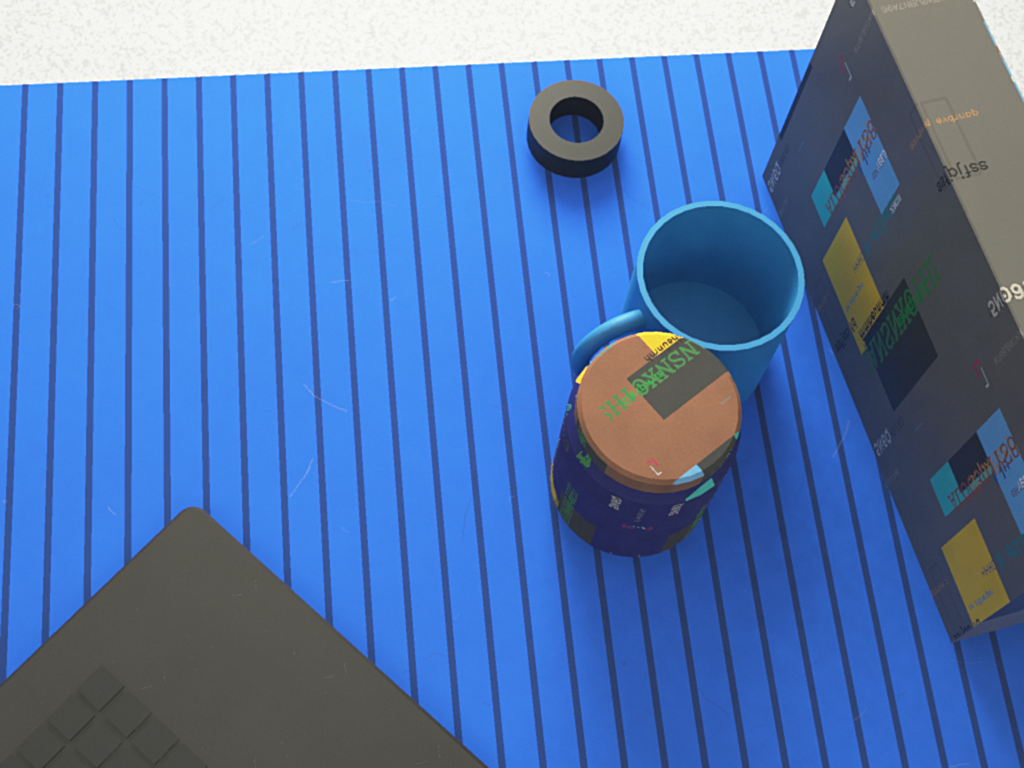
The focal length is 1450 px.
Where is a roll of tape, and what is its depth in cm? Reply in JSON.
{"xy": [581, 105], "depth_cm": 85.8}
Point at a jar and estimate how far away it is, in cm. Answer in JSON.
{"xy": [645, 443], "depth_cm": 66.7}
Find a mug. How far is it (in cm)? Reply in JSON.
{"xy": [711, 288], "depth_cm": 82.2}
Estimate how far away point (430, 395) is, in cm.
78.9
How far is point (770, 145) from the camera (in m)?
0.869
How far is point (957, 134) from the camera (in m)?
0.650
